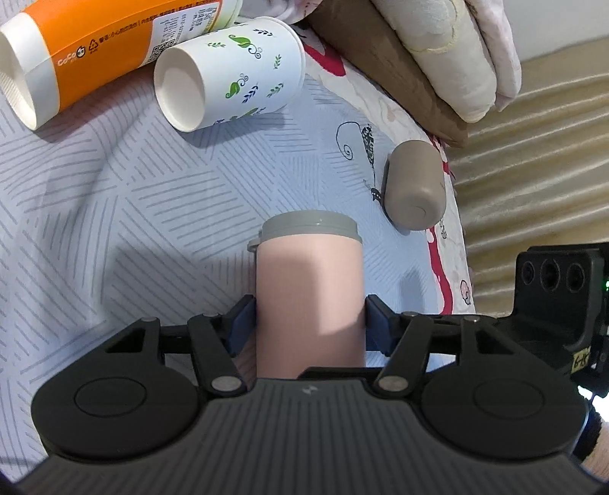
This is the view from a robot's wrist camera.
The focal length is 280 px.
[INFO] depth of the spot at 459,201: 1.05 m
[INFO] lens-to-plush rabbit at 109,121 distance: No plush rabbit visible
[INFO] bed (x, y): 114,213
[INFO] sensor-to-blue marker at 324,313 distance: Not in view
[INFO] pixel of the pink cup: 308,297
[INFO] the spot at 406,299 distance from viewpoint: 0.33 m
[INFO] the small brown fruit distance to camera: No small brown fruit visible
